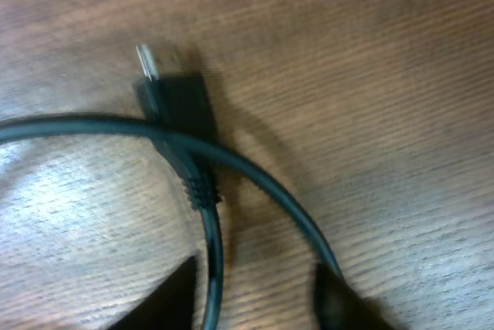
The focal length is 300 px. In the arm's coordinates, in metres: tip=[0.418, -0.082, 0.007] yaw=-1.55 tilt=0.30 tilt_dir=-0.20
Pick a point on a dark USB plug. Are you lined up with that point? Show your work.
Dark USB plug: pixel (171, 92)
Going straight down, the gripper lands at: (255, 252)
Gap right in the image ≈ -0.028 m
Gap up in the image ≈ 0.057 m
Image right, in the arm's axes = (cos(yaw), sin(yaw)) = (cos(-1.55), sin(-1.55)) = (0.021, -1.000)
Image up, in the arm's axes = (-sin(yaw), cos(yaw)) = (1.000, 0.021)
Move = gap right * image right + gap up * image up = -0.028 * (0.021, -1.000) + 0.057 * (1.000, 0.021) = (0.056, 0.029) m
Goal = tip + move = (0.418, -0.082) + (0.056, 0.029) = (0.474, -0.053) m
Length of the move = sqrt(0.056^2 + 0.029^2) = 0.063 m
Lined up (within 0.02 m)? 0.063 >= 0.02, so no
